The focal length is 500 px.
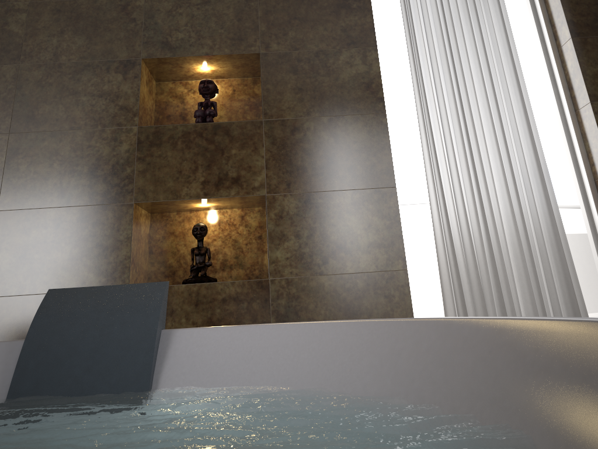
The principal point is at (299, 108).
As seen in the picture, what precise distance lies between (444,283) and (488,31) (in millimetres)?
1266

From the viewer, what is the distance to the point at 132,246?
218cm

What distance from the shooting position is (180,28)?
2558mm

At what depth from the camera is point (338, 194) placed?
227 centimetres

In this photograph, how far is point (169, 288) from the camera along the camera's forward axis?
6.92ft

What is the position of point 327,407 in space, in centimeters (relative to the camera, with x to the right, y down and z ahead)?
(5, 51, 87)

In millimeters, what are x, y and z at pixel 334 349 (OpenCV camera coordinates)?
(75, 502, 1052)

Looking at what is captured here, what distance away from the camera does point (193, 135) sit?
2.35 meters

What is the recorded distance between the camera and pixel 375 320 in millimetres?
1038

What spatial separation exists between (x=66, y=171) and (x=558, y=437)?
2180mm

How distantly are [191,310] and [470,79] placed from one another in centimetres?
164

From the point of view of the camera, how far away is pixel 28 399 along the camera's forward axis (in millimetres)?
1139

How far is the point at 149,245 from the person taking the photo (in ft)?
8.03

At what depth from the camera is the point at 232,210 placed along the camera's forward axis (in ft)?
8.25

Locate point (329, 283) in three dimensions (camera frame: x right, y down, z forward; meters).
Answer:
(0.13, 0.74, 2.13)

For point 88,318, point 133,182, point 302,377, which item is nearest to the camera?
point 302,377

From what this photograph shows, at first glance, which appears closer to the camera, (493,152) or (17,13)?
(493,152)

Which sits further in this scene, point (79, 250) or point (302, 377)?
point (79, 250)

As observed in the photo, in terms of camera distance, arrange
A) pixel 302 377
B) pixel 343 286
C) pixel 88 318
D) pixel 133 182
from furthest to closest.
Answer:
pixel 133 182 > pixel 343 286 > pixel 88 318 > pixel 302 377

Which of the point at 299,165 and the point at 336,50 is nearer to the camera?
the point at 299,165

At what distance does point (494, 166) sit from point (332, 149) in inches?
29.3

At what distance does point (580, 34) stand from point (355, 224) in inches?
60.3

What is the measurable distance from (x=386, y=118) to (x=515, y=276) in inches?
34.3
